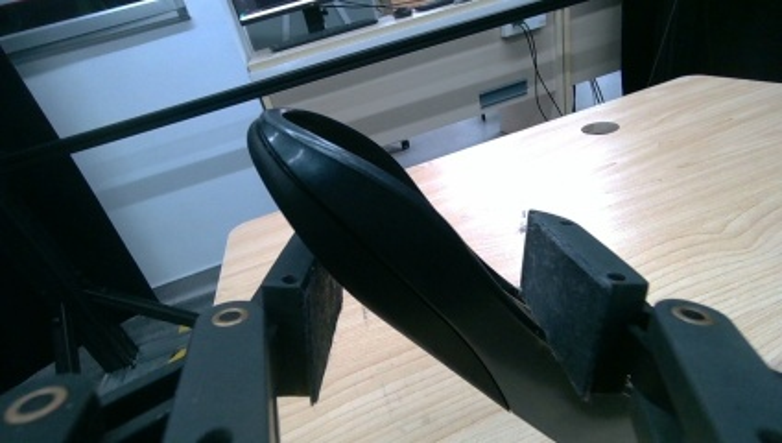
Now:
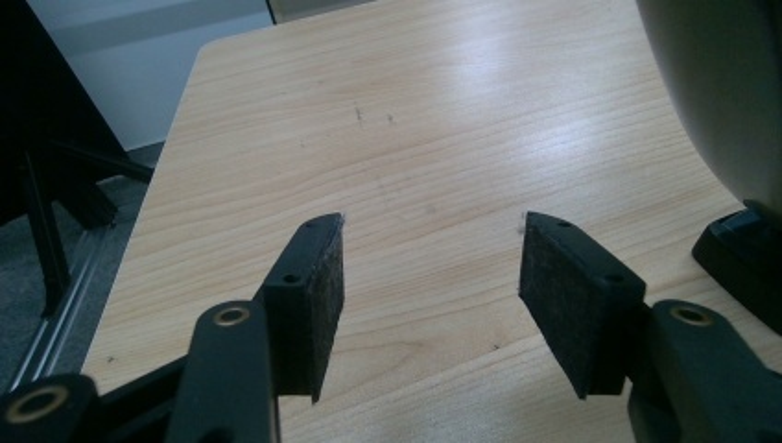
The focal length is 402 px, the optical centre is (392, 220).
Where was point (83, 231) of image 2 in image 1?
[105, 374]
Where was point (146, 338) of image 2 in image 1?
out of view
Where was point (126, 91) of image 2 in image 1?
[155, 235]
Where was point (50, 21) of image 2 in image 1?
[98, 184]
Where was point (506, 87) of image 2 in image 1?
hidden
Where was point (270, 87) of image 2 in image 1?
hidden
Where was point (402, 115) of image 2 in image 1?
hidden
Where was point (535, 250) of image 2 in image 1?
on the gripper
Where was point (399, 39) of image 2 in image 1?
hidden
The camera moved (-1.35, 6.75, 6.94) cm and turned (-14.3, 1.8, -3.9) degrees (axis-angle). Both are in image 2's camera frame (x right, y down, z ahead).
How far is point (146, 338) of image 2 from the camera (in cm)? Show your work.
In image 1: out of view, so can't triangulate
Depth ≈ 17.5 cm
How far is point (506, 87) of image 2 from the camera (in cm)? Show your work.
In image 1: hidden, so can't triangulate
Depth ≈ 28.9 cm
